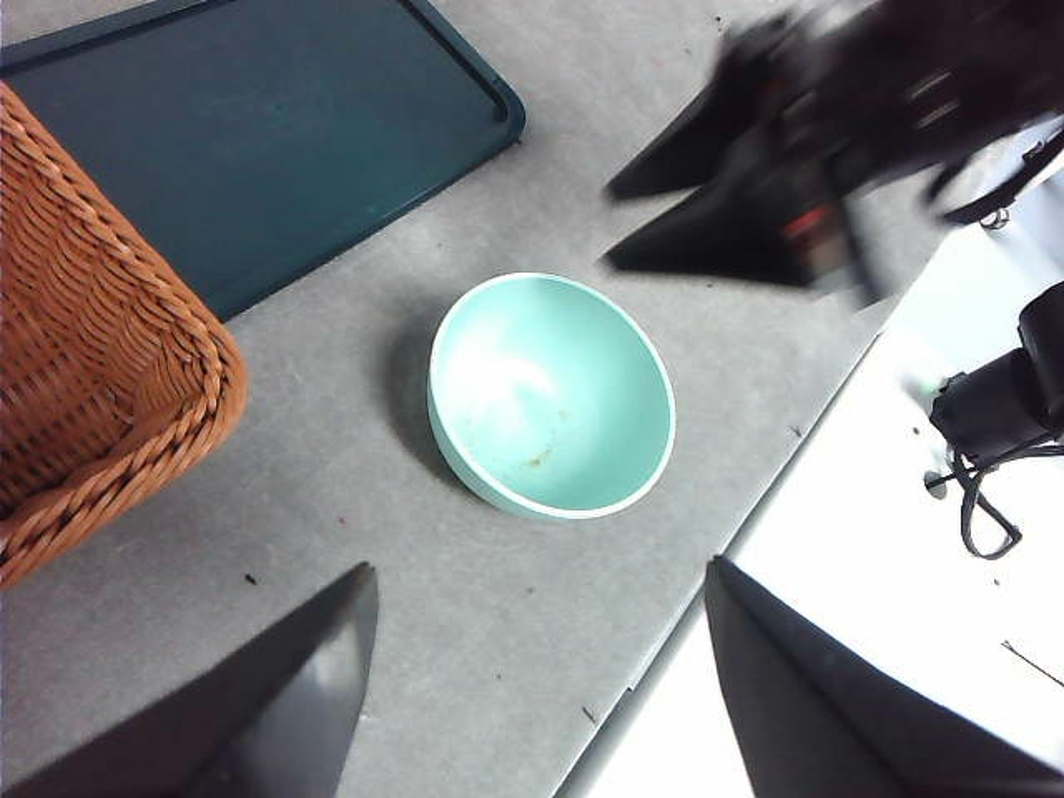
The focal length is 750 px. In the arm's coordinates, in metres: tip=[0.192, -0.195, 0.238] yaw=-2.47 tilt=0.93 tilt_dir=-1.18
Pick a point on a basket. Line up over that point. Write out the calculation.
Basket: pixel (83, 383)
Spot straight below the gripper: (360, 731)
Error right in the picture ~ -0.126 m
Error up in the picture ~ 0.122 m
Picture right, in the arm's axes = (cos(yaw), sin(yaw)) = (cos(-2.47), sin(-2.47)) = (-0.783, -0.622)
Picture up, in the arm's axes = (-sin(yaw), cos(yaw)) = (0.622, -0.783)
Move = error right * picture right + error up * picture up = -0.126 * (-0.783, -0.622) + 0.122 * (0.622, -0.783) = (0.175, -0.017) m
Target = tip + move = (0.192, -0.195) + (0.175, -0.017) = (0.367, -0.212) m
Length of the move = sqrt(0.175**2 + (-0.017)**2) = 0.176 m
Lined up before moving (within 0.02 m)? 0.176 >= 0.02, so no
